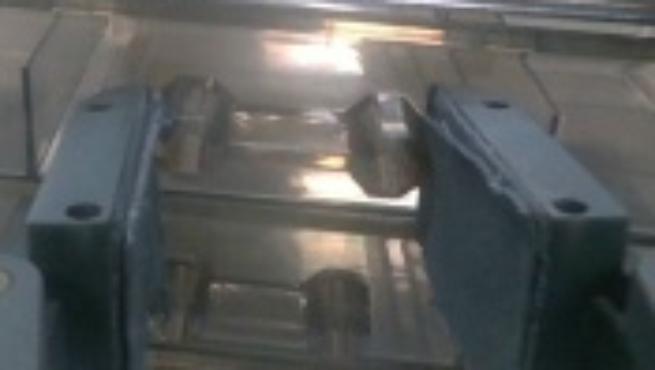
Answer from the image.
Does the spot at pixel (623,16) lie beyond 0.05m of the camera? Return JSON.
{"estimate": true}
